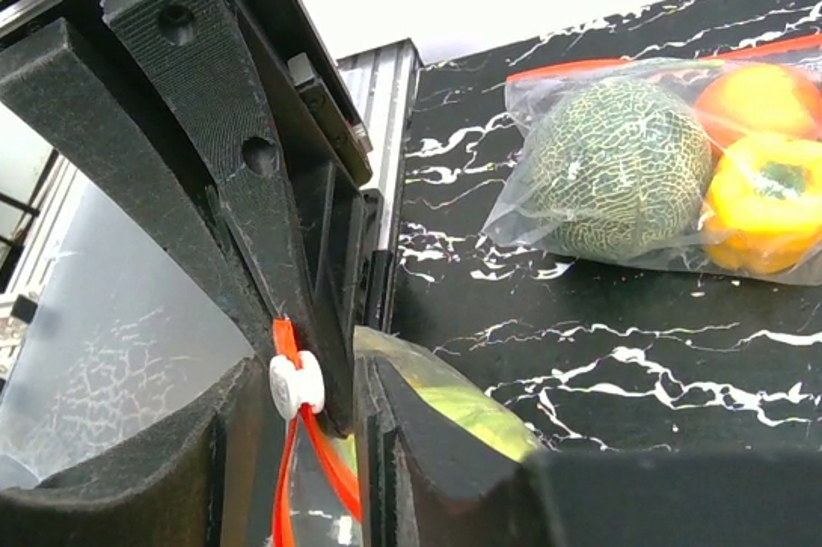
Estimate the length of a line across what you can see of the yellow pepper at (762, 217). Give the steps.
Real size: about 8.3 cm
Endpoints: (762, 134), (762, 273)
Size in pixels = 273 - 134 = 139 px
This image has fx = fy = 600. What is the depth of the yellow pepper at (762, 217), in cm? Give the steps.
Depth = focal length * real size / size in pixels = 600 * 8.3 / 139 = 35.8 cm
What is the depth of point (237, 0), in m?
0.13
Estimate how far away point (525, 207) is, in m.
0.39
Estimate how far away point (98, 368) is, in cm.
66.2
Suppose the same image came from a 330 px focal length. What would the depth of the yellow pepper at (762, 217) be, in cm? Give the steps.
Depth = focal length * real size / size in pixels = 330 * 8.3 / 139 = 19.7 cm
